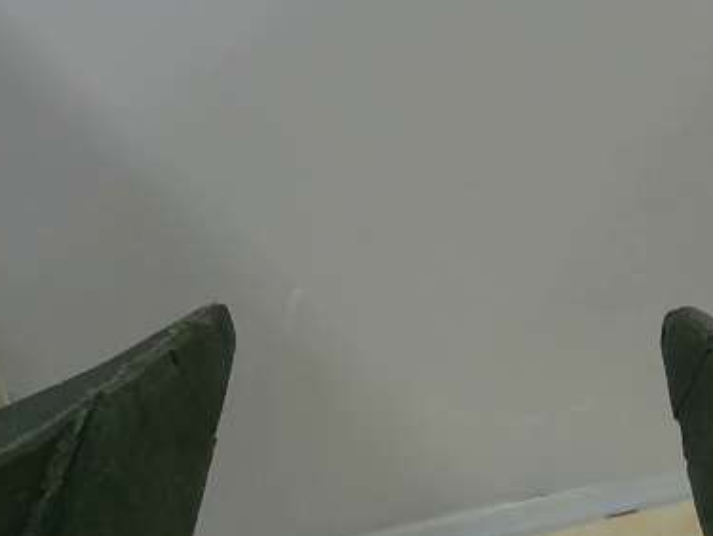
Between point 603,95 and point 73,491, the more distant from the lens is point 603,95.
Relative to the camera, point 554,527 sits at a depth of 61.6 centimetres.
Point 554,19 has a depth from the camera of 47.0 centimetres.
Looking through the camera, point 67,386 is about 10.9 centimetres away.
The vector from point 554,19 to point 118,527 has a length of 44.5 centimetres.
Checking point 118,527 against point 548,75, the farther from the camera turns out to be point 548,75.
